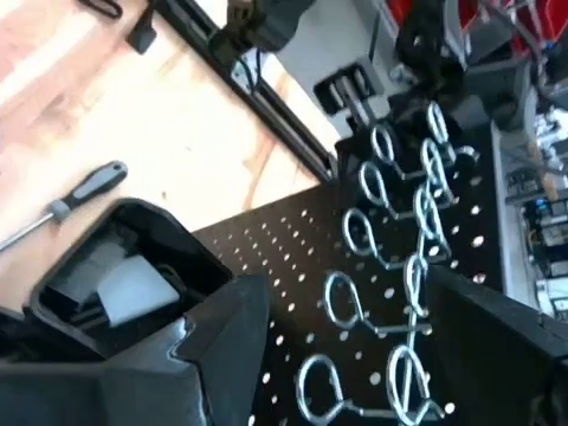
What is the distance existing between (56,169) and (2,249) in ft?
0.35

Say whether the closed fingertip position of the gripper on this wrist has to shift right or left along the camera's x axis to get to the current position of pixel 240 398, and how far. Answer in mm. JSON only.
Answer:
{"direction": "left", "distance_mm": 27}

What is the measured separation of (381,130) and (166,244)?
0.20 meters

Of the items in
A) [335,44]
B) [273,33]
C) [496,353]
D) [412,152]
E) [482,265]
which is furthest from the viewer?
[335,44]

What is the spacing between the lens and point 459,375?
3.26 inches

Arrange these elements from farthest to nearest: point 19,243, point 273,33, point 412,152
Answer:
point 273,33, point 19,243, point 412,152

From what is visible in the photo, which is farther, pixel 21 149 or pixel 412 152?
pixel 21 149

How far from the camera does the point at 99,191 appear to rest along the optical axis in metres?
0.47

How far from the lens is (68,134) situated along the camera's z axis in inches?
18.90

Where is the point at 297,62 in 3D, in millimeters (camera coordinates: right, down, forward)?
(87, -911, 2292)

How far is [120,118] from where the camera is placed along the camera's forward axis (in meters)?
0.54

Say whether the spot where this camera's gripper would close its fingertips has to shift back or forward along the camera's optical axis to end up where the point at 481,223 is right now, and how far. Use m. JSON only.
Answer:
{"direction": "forward", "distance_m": 0.128}

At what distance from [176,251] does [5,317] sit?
185 mm

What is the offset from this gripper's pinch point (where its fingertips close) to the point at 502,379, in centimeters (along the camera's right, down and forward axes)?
(2.1, 1.1, -4.3)

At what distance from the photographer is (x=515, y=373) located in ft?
0.20

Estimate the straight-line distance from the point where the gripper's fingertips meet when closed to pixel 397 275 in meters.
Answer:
0.15

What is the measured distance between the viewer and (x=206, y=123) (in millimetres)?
653

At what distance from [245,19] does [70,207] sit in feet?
1.27

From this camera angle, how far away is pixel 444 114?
30.7 centimetres

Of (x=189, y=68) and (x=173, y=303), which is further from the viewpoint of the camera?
(x=189, y=68)

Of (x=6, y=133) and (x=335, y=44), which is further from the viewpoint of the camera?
(x=335, y=44)

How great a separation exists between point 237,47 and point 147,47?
14.5cm

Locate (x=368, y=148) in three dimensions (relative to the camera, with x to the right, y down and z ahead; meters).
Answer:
(0.071, -0.054, 0.313)

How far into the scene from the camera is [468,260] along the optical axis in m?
0.22

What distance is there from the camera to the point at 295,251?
32.2 centimetres

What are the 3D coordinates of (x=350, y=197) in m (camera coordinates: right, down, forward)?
(0.053, -0.013, 0.296)

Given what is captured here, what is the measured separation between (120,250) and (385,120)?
0.815 feet
